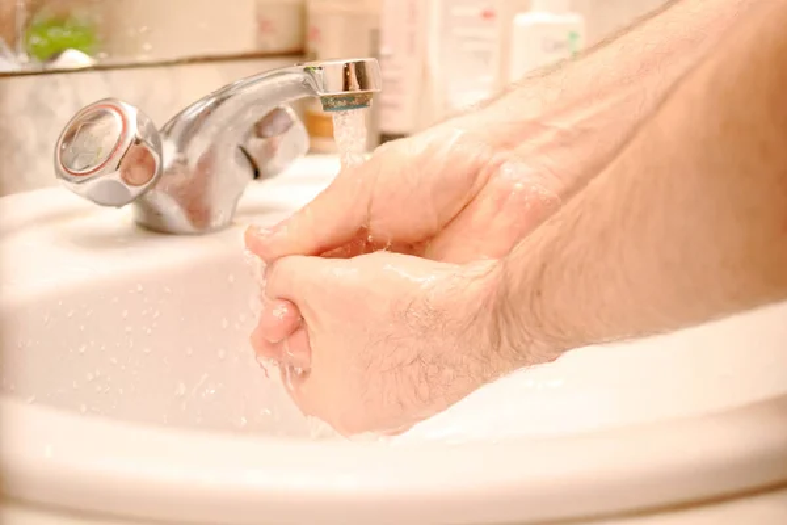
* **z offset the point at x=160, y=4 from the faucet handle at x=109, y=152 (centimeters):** 14.0
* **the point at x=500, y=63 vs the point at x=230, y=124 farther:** point at x=500, y=63
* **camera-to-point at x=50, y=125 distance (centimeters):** 78.8
